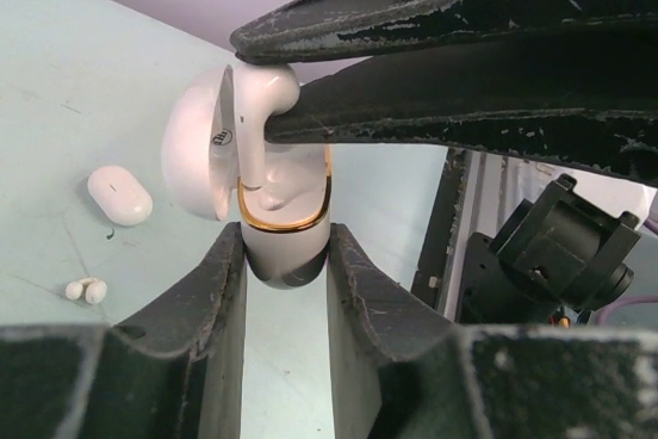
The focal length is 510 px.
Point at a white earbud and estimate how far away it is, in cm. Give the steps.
Position in the image: (94, 285)
Edge pixels: (66, 290), (106, 290)
Size in the image = 106 - 66 = 40 px
Real size ~ 2.9 cm
Depth = focal length * real size / size in the image = 510 * 2.9 / 40 = 37.0 cm
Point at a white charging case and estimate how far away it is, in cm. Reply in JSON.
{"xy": [284, 210], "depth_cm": 11.6}
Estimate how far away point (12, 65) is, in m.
0.563
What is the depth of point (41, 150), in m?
0.477
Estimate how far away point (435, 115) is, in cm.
10.2
